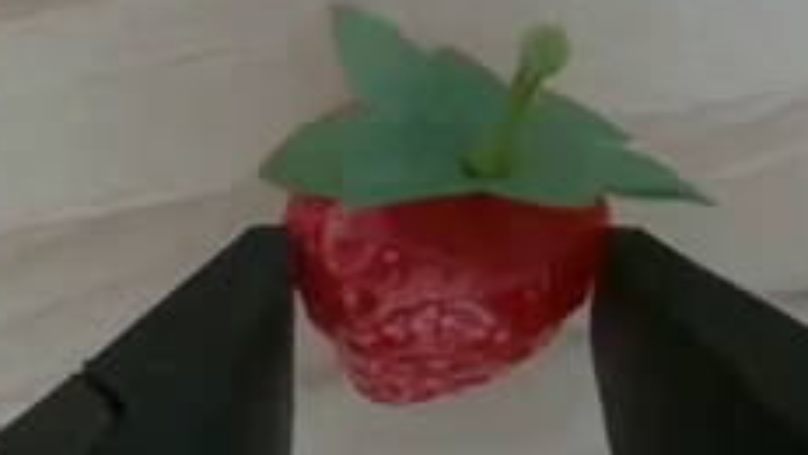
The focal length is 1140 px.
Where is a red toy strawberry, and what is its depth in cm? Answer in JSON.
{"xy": [449, 183], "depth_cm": 10.4}
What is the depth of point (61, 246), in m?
0.13
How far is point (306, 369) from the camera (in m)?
0.13
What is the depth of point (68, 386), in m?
0.07
